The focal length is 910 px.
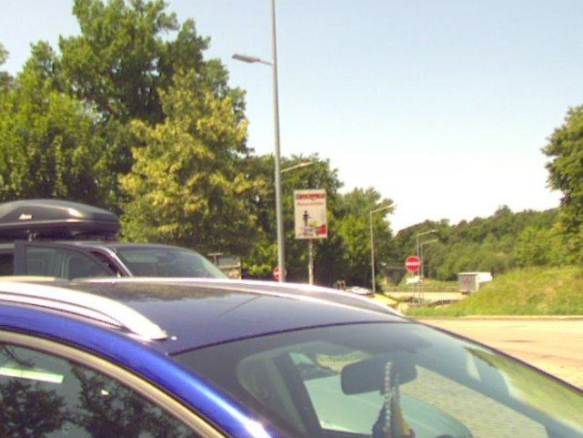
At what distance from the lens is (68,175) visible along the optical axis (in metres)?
34.3

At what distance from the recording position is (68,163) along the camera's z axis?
35516 mm

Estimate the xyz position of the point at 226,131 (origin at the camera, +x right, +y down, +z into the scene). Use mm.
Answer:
(-1790, -2243, 24290)

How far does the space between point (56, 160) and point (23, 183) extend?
169cm

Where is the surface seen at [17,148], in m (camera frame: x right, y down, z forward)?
(-10.68, -2.68, 34.41)

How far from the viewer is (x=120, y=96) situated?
231ft

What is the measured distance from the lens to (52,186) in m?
33.9

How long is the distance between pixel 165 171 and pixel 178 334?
21.9 m

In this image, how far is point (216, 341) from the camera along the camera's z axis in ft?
8.19

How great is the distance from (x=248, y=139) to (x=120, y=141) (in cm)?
4427

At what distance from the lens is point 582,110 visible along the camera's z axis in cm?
5389

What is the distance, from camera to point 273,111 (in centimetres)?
2770

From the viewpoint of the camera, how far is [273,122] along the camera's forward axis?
27727mm

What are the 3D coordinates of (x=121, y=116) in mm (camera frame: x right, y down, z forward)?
(-13360, -7788, 70225)

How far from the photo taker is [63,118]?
35603 millimetres

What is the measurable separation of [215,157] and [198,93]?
1.85 meters

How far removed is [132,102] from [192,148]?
161ft
